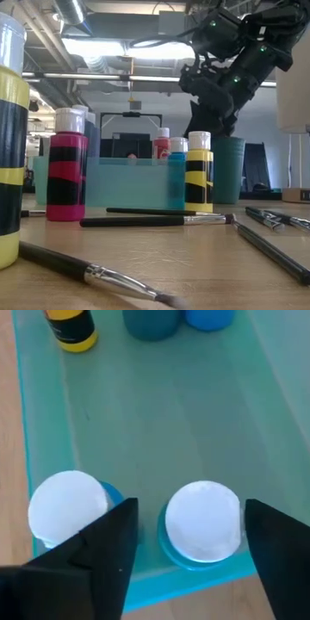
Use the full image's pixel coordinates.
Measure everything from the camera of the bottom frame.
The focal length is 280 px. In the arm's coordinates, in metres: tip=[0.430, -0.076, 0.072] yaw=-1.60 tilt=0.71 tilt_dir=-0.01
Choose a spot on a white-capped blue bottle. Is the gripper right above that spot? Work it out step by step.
White-capped blue bottle: pixel (202, 524)
Where the gripper would land: (195, 510)
Error right in the image ≈ 0.000 m
Error up in the image ≈ -0.008 m
Image right, in the arm's axes = (cos(yaw), sin(yaw)) = (cos(-1.60), sin(-1.60)) = (-0.029, -1.000)
Image up, in the arm's axes = (-sin(yaw), cos(yaw)) = (1.000, -0.029)
Move = error right × image right + error up × image up = 0.000 × (-0.029, -1.000) + (-0.008) × (1.000, -0.029) = (-0.008, 0.000) m
Goal = tip + move = (0.430, -0.076) + (-0.008, 0.000) = (0.422, -0.076) m
Length of the move = √((-0.008)² + 0.000²) = 0.008 m
Lined up (within 0.02 m)? 0.008 < 0.02, so yes
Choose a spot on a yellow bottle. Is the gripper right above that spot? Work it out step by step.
Yellow bottle: pixel (71, 330)
Where the gripper would land: (195, 510)
Error right in the image ≈ -0.085 m
Error up in the image ≈ 0.146 m
Image right, in the arm's axes = (cos(yaw), sin(yaw)) = (cos(-1.60), sin(-1.60)) = (-0.029, -1.000)
Image up, in the arm's axes = (-sin(yaw), cos(yaw)) = (1.000, -0.029)
Move = error right × image right + error up × image up = -0.085 × (-0.029, -1.000) + 0.146 × (1.000, -0.029) = (0.148, 0.081) m
Goal = tip + move = (0.430, -0.076) + (0.148, 0.081) = (0.578, 0.005) m
Length of the move = √(0.148² + 0.081²) = 0.169 m
Lined up (within 0.02 m)? 0.169 ≥ 0.02, so no
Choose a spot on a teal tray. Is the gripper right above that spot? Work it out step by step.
Teal tray: pixel (307, 422)
Where the gripper would land: (195, 510)
Error right in the image ≈ 0.095 m
Error up in the image ≈ 0.083 m
Image right, in the arm's axes = (cos(yaw), sin(yaw)) = (cos(-1.60), sin(-1.60)) = (-0.029, -1.000)
Image up, in the arm's axes = (-sin(yaw), cos(yaw)) = (1.000, -0.029)
Move = error right × image right + error up × image up = 0.095 × (-0.029, -1.000) + 0.083 × (1.000, -0.029) = (0.080, -0.097) m
Goal = tip + move = (0.430, -0.076) + (0.080, -0.097) = (0.510, -0.173) m
Length of the move = √(0.080² + (-0.097)²) = 0.126 m
Lined up (within 0.02 m)? 0.126 ≥ 0.02, so no
